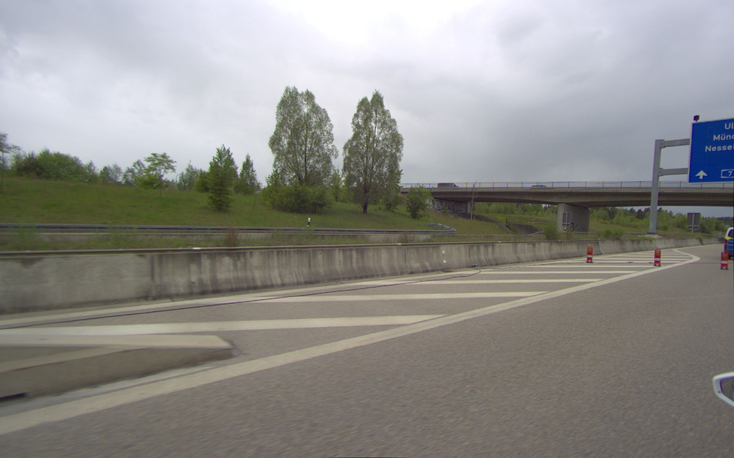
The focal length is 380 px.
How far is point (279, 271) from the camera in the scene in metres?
8.83

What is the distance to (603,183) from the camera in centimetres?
6243

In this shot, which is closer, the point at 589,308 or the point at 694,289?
the point at 589,308

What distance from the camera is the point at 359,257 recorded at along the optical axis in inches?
415

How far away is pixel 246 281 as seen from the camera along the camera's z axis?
322 inches

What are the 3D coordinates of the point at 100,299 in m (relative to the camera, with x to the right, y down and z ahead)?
(-4.62, 1.12, 6.45)

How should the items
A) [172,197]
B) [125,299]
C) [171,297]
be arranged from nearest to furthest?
[125,299]
[171,297]
[172,197]

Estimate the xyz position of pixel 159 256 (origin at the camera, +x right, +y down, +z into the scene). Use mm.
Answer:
(-4020, 460, 7202)

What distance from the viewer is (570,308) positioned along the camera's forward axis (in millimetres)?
7265

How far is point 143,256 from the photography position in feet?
23.0

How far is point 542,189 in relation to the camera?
66418 millimetres

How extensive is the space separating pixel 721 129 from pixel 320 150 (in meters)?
36.4

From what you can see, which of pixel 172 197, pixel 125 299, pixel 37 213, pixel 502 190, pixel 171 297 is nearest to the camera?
pixel 125 299

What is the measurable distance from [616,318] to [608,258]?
16378 mm

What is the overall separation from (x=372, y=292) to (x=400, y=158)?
129ft

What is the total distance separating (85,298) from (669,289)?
1309 centimetres

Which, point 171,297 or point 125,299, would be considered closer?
point 125,299

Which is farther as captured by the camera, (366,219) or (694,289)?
(366,219)

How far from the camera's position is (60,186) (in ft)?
95.6

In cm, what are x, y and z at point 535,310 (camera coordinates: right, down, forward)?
(306, 140, 697)

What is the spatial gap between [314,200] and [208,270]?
1253 inches

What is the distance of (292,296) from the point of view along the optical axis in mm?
7673

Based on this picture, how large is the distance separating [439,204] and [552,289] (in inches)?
2780
